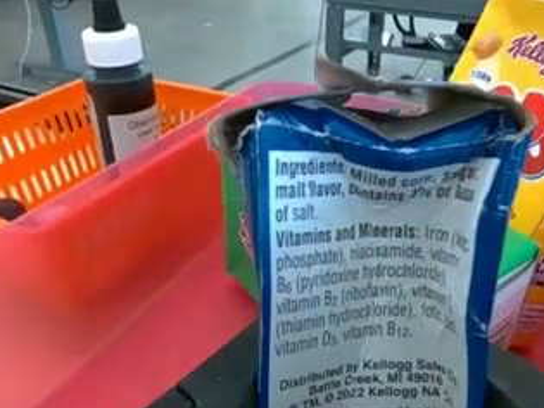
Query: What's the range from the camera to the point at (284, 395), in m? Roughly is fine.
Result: 0.07 metres.
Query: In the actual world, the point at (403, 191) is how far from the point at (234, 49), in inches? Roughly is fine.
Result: 142 inches.
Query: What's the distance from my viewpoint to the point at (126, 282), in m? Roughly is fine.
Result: 0.24 metres.
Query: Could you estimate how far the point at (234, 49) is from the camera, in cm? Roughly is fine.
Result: 355 centimetres.
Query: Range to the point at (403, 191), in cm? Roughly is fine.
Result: 7 centimetres.
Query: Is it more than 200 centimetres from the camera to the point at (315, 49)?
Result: Yes.
